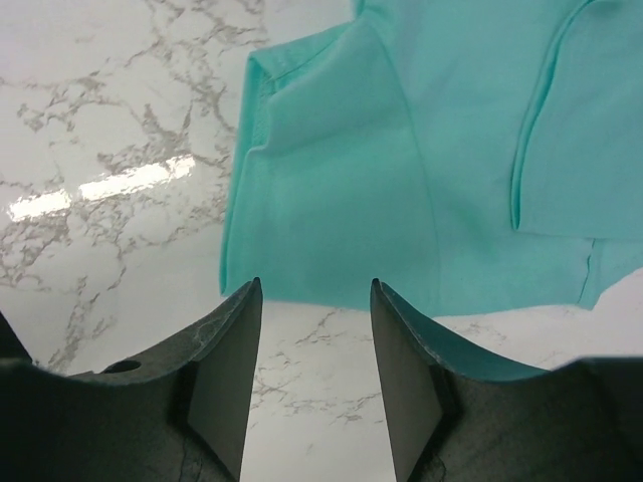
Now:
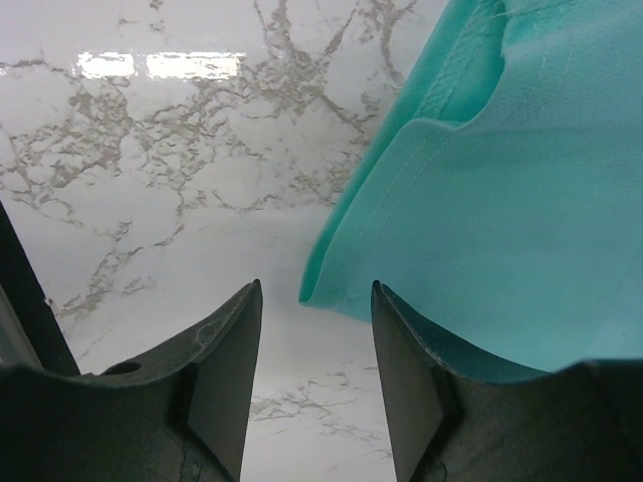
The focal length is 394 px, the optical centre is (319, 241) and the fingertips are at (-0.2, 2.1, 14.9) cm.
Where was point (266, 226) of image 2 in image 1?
[183, 250]
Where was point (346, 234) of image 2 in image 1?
[239, 238]
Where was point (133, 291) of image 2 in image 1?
[100, 332]
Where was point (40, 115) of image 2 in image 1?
[7, 218]
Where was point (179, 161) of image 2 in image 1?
[110, 222]
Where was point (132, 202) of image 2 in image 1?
[84, 261]
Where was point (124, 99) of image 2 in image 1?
[63, 191]
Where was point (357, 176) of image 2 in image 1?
[231, 196]
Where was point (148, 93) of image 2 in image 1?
[78, 182]
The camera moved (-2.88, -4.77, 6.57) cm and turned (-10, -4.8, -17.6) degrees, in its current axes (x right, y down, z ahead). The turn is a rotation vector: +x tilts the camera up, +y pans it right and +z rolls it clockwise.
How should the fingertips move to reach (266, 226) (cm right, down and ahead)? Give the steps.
In image 1: (183, 250)
Lens distortion: small
Corrected for the turn = (183, 250) rotated by (10, 4.8, 17.6) degrees = (230, 146)
Parallax in y = 146 − 226 = -80 px
Pixels from centre = 146 − 241 = -95 px
Depth = (focal length × move down − pixels from centre × move ahead) / parallax = (394 × (-4.77) − (-95) × 6.57) / (-80) = (-1879.38 − (-624.15)) / (-80) = -1255.23 / (-80) = 15.7 cm
Right of the camera = (x − centre x) × depth / focal length = (266 − 319) × 15.7 / 394 = -2.1 cm
Down from the camera = (y − centre y) × depth / focal length = (226 − 241) × 15.7 / 394 = -0.6 cm
Offset = (right, down, depth) − fingertips = (-2.1, -0.6, 15.7) − (-0.2, 2.1, 14.9) = (-1.9, -2.7, 0.8) cm
Is that point where the fingertips would close? no
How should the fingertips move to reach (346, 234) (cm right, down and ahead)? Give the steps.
In image 1: (239, 238)
Lens distortion: small
Corrected for the turn = (239, 238) rotated by (10, 4.8, 17.6) degrees = (286, 151)
Parallax in y = 151 − 234 = -83 px
Pixels from centre = 151 − 241 = -90 px
Depth = (focal length × move down − pixels from centre × move ahead) / parallax = (394 × (-4.77) − (-90) × 6.57) / (-83) = (-1879.38 − (-591.3)) / (-83) = -1288.08 / (-83) = 15.5 cm
Right of the camera = (x − centre x) × depth / focal length = (346 − 319) × 15.5 / 394 = 1.1 cm
Down from the camera = (y − centre y) × depth / focal length = (234 − 241) × 15.5 / 394 = -0.3 cm
Offset = (right, down, depth) − fingertips = (1.1, -0.3, 15.5) − (-0.2, 2.1, 14.9) = (1.3, -2.4, 0.6) cm
Is that point where the fingertips would close? no
